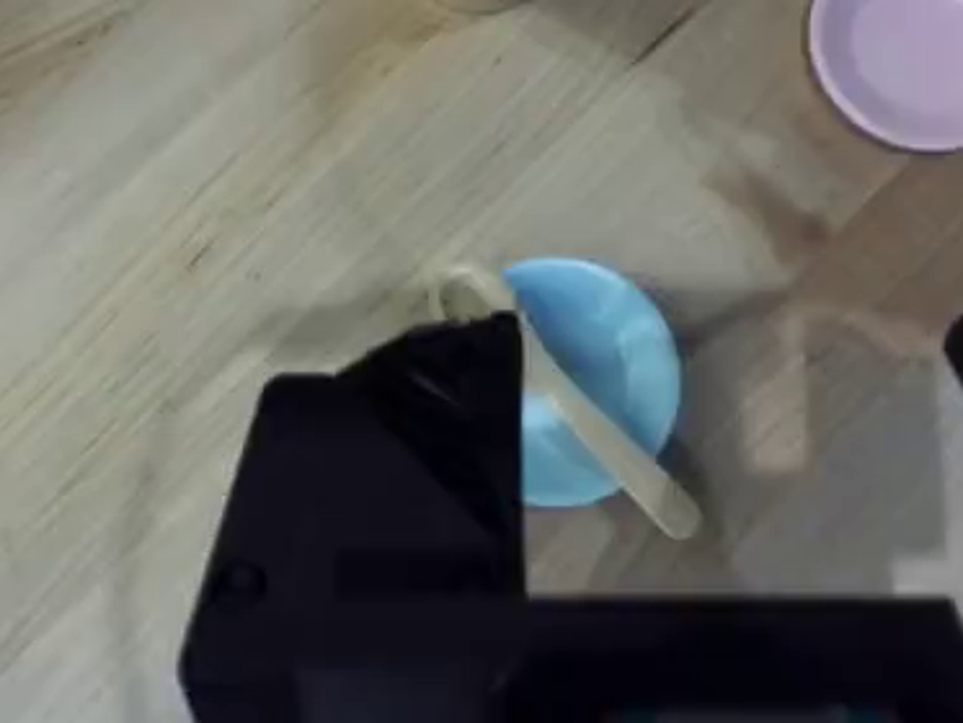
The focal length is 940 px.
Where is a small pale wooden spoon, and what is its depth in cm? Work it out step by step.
Position in the image: (471, 295)
Endpoints: (443, 274), (700, 517)
Apparent size = √((700 − 443)² + (517 − 274)²) = 354 px
Physical size ≈ 10.8 cm
Distance from the camera = focal length × physical size ÷ apparent size = 940 × 10.8 ÷ 354 = 28.7 cm
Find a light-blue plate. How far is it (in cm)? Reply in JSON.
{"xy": [592, 313], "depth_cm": 30.6}
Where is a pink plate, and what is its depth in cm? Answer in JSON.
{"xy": [925, 27], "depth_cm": 32.8}
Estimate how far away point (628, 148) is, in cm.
32.4
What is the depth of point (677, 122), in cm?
32.6
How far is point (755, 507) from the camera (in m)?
0.304
